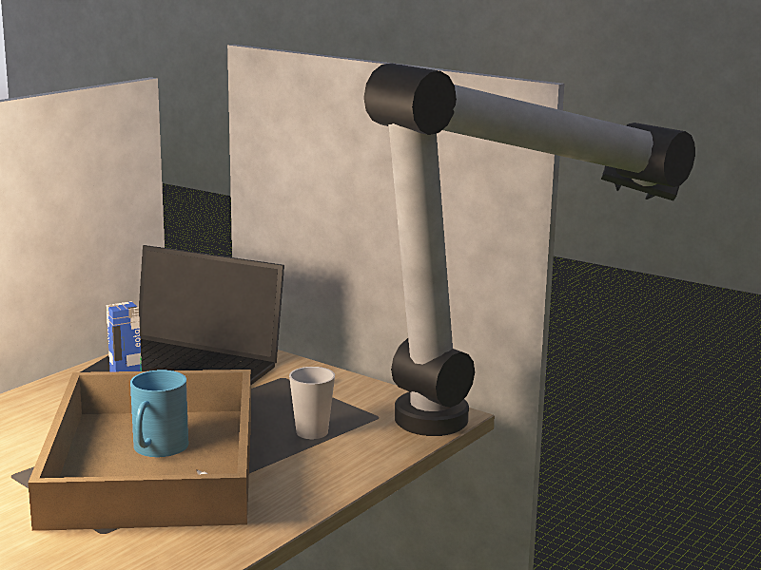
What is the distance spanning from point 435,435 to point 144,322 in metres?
0.688

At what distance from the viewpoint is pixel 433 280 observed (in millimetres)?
1931

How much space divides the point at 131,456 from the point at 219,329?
0.450m

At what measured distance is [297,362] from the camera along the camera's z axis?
2.311m

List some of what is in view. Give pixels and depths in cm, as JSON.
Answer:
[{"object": "mug", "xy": [159, 413], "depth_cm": 188.9}, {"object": "box", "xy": [124, 337], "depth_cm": 206.3}]

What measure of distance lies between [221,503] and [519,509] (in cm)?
77.2

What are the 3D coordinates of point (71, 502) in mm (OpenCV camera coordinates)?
(-431, 303, 1686)

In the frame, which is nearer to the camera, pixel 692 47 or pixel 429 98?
pixel 429 98

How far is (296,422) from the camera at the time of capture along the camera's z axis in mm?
1995

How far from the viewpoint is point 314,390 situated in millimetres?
1953

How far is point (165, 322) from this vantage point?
2356 mm

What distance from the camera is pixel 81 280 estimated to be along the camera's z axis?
235.1 cm

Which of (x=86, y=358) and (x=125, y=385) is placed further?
(x=86, y=358)

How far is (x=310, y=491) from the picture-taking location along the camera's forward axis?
5.969ft

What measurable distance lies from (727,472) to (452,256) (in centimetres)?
158.6

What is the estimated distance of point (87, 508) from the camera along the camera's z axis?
5.549ft

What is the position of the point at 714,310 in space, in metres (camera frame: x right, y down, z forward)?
(1.322, 0.100, 4.781)

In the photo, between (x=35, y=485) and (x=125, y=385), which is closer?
(x=35, y=485)
